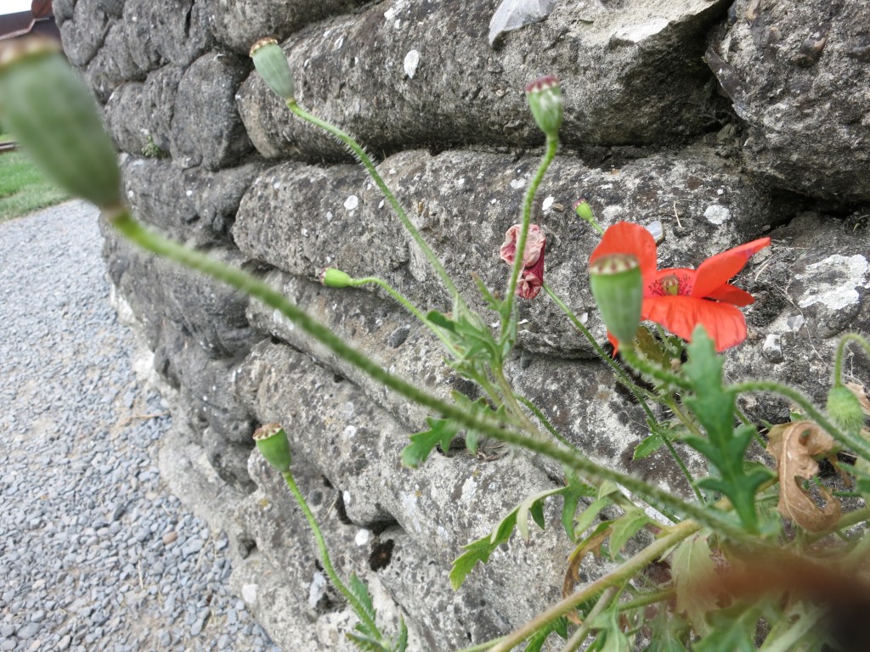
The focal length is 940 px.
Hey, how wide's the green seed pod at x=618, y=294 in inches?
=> roughly 0.4 in
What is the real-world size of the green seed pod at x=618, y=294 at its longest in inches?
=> roughly 0.7 in
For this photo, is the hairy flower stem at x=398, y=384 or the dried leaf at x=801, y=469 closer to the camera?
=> the hairy flower stem
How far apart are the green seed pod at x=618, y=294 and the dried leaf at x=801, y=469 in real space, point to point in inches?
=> roughly 3.0 in
